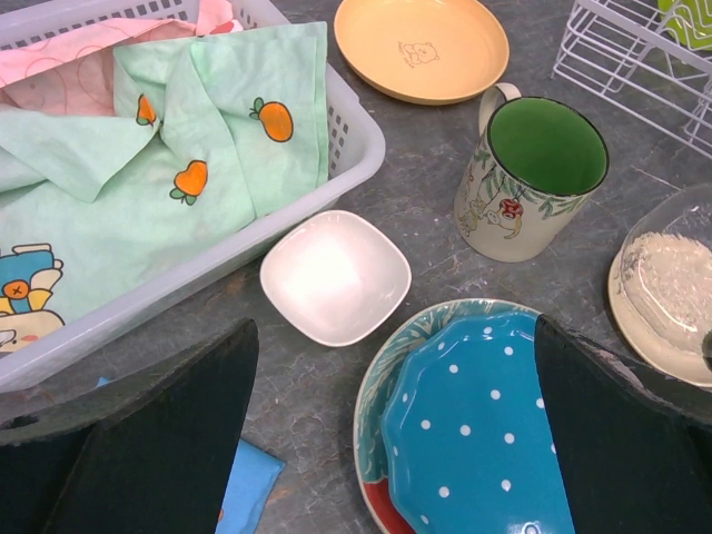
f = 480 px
[request] Where would you grab the mug, its right or left side, to pull it out toward the nearest side edge of the image?
[reply] Right.
[request] To look directly at the mug, should a person facing the camera head-on turn right or left?
[reply] Left.
